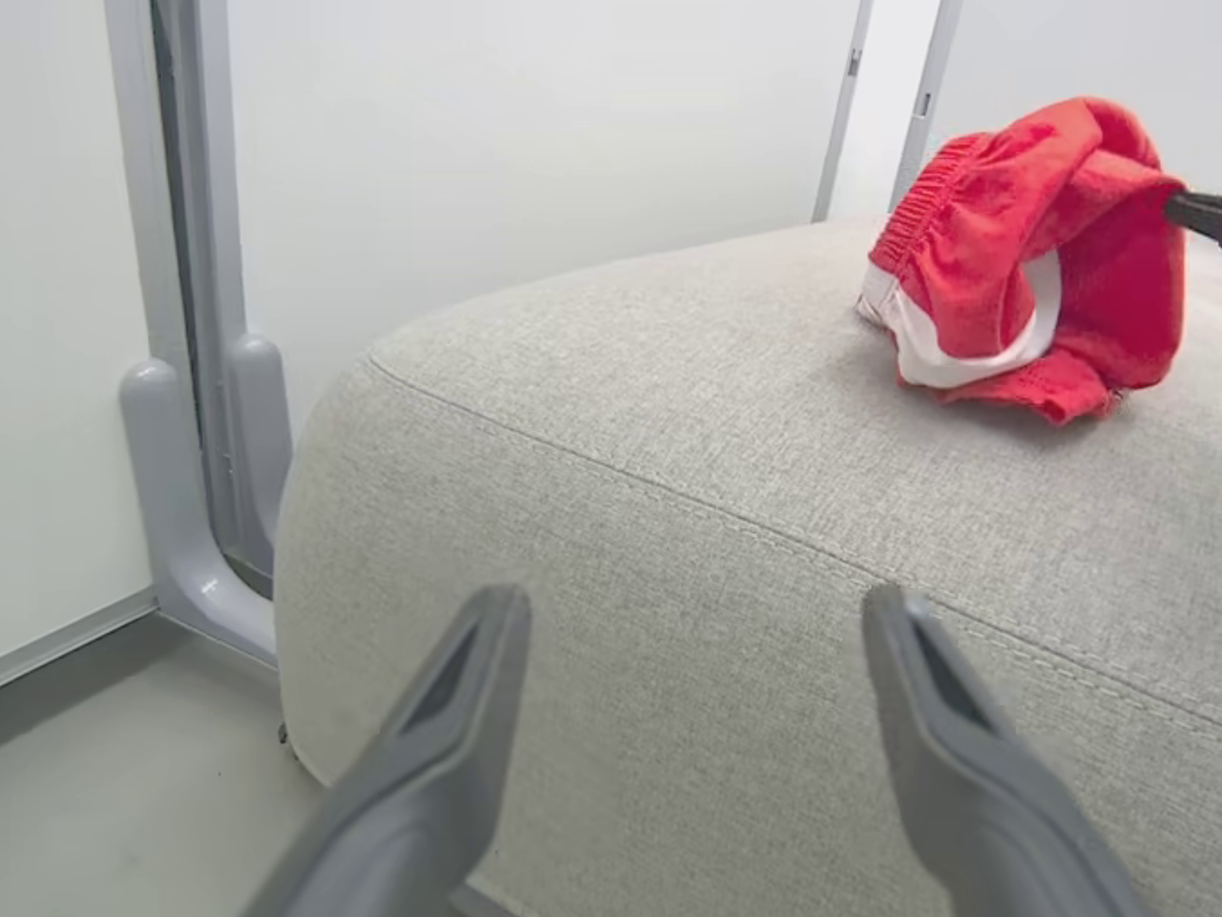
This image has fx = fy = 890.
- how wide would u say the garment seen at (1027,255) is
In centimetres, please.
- 11.4 centimetres, roughly.
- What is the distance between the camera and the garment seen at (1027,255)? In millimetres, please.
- Close to 313 millimetres.
